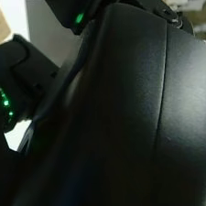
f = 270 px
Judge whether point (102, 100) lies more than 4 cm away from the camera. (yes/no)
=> yes
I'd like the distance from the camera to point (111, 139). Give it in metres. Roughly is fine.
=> 0.06 m
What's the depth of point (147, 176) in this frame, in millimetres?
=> 61 mm
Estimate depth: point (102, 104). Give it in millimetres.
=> 62 mm
